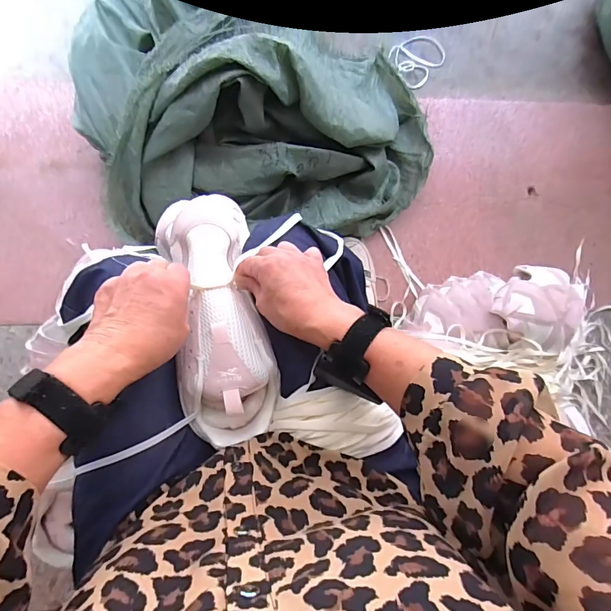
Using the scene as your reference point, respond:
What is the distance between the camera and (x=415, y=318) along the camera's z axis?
81.4 centimetres

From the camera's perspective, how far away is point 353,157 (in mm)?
784

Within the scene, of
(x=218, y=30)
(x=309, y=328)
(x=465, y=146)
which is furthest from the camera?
(x=465, y=146)

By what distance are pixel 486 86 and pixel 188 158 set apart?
75.6 centimetres

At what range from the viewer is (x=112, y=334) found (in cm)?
29.4

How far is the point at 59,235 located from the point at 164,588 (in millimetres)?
781

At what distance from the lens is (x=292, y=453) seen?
0.387 m

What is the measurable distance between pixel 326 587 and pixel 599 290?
105.9 cm

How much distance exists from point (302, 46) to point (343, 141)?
0.742 feet

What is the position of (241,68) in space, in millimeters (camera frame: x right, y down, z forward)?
(-91, -334, 576)

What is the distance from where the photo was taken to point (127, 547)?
0.892 ft

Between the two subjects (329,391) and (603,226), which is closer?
(329,391)

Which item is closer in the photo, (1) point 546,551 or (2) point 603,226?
(1) point 546,551

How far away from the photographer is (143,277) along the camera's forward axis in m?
0.328

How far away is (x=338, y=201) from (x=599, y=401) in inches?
30.16

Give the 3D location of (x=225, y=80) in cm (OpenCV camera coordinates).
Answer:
(-11.4, -32.2, 58.4)

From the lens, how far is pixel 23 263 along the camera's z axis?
2.709 feet

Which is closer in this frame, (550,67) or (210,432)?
(210,432)

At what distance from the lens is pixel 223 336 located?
385 millimetres

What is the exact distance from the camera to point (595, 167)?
3.264 ft

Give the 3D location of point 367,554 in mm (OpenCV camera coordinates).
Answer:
(35, 140, 229)

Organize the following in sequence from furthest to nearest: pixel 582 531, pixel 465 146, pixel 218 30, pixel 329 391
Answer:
1. pixel 465 146
2. pixel 218 30
3. pixel 329 391
4. pixel 582 531

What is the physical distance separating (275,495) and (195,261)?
231mm
